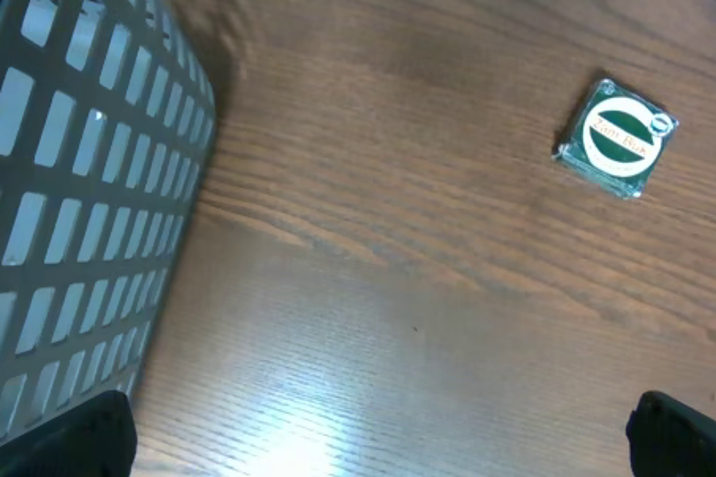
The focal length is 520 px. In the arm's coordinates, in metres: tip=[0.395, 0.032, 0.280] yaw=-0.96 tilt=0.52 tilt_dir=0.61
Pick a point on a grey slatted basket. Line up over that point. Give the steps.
Grey slatted basket: pixel (37, 161)
Going straight down, the gripper lands at: (376, 312)
Error right in the image ~ -0.121 m
Error up in the image ~ 0.066 m
Image right, in the arm's axes = (cos(yaw), sin(yaw)) = (cos(-0.96), sin(-0.96)) = (0.574, -0.819)
Image up, in the arm's axes = (-sin(yaw), cos(yaw)) = (0.819, 0.574)
Move = error right * image right + error up * image up = -0.121 * (0.574, -0.819) + 0.066 * (0.819, 0.574) = (-0.015, 0.137) m
Goal = tip + move = (0.395, 0.032) + (-0.015, 0.137) = (0.380, 0.169) m
Distance to move = sqrt((-0.015)**2 + 0.137**2) = 0.138 m
Lined up to begin with (within 0.02 m)? 0.138 >= 0.02, so no
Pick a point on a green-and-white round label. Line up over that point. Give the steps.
Green-and-white round label: pixel (623, 128)
Going straight down, the gripper lands at: (376, 312)
Error right in the image ~ 0.173 m
Error up in the image ~ 0.130 m
Image right, in the arm's axes = (cos(yaw), sin(yaw)) = (cos(-0.96), sin(-0.96)) = (0.574, -0.819)
Image up, in the arm's axes = (-sin(yaw), cos(yaw)) = (0.819, 0.574)
Move = error right * image right + error up * image up = 0.173 * (0.574, -0.819) + 0.130 * (0.819, 0.574) = (0.206, -0.067) m
Goal = tip + move = (0.395, 0.032) + (0.206, -0.067) = (0.601, -0.035) m
Distance to move = sqrt(0.206**2 + (-0.067)**2) = 0.217 m
Lined up to begin with (within 0.02 m)? 0.217 >= 0.02, so no
